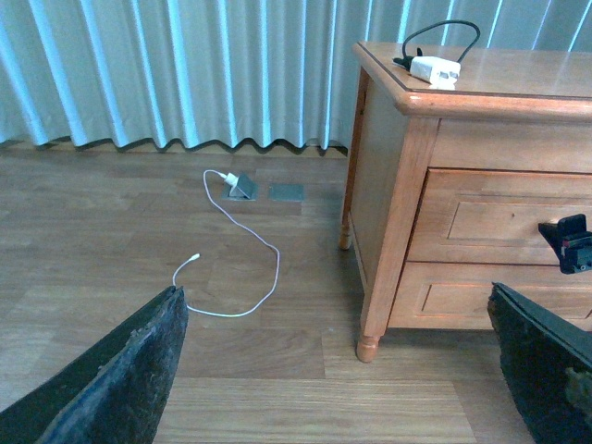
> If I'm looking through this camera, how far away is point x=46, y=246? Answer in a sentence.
The estimated depth of point x=46, y=246 from the camera is 39.0 inches.
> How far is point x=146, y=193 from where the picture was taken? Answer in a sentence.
Point x=146, y=193 appears at a camera distance of 48.8 inches.
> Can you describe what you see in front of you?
I see a room with a grey wood-look floor, pale blue curtains along the back and a brown wooden cabinet with drawers on the right. A white object with a black cord is on the cabinet, and a white cable lies across the floor near two flat, dark teal rectangles. The dark fingers of my gripper show at the lower left and right edges.
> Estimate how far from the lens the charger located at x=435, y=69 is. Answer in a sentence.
Seen from the camera, the charger located at x=435, y=69 lies at a depth of 16.5 inches.
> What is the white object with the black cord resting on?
It is resting on top of the wooden cabinet.
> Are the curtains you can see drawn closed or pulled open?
The curtains are drawn closed.
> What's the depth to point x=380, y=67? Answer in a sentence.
Point x=380, y=67 has a depth from the camera of 19.9 inches.
